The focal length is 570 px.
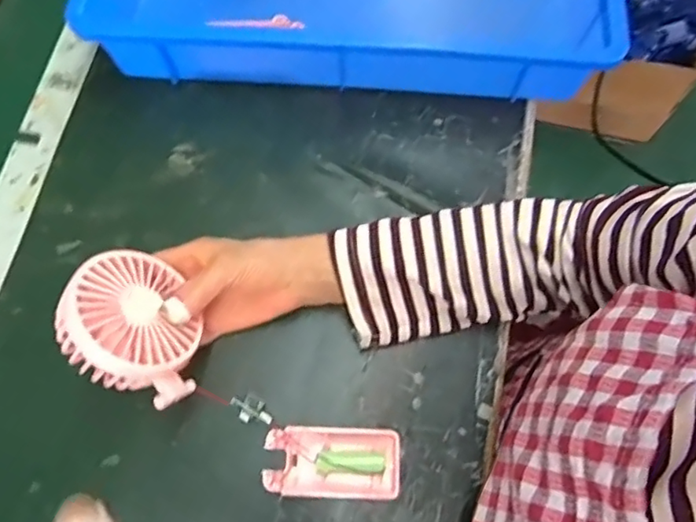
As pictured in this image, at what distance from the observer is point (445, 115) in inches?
19.75

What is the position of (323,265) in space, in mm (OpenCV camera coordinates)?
(-18, 3, 414)

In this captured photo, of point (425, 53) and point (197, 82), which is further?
point (197, 82)

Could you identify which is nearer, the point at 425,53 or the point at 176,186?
the point at 425,53

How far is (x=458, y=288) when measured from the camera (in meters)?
0.412

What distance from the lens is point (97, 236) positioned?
18.50 inches

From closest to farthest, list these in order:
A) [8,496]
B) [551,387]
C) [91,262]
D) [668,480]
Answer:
[668,480] < [551,387] < [91,262] < [8,496]

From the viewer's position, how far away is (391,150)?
1.609 ft

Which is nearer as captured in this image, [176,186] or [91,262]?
[91,262]

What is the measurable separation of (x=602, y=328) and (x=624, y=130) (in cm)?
110.9

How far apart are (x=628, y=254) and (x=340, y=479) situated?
0.242 meters

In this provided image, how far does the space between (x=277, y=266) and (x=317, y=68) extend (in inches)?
7.07

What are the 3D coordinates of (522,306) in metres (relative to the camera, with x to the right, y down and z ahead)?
(0.129, 0.034, 0.419)

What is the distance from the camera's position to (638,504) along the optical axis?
0.231 meters

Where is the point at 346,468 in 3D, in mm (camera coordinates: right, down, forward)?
(-1, 146, 400)

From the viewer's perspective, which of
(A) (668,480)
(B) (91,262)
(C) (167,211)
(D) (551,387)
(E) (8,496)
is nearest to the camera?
(A) (668,480)

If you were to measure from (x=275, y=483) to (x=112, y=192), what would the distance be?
0.907ft

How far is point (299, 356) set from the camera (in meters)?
0.438

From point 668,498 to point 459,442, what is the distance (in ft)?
0.595

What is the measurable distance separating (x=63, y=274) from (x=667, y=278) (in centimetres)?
42.9

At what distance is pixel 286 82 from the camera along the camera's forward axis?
49.7cm

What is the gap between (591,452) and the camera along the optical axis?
26.2 cm

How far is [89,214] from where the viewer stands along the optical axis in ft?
1.560
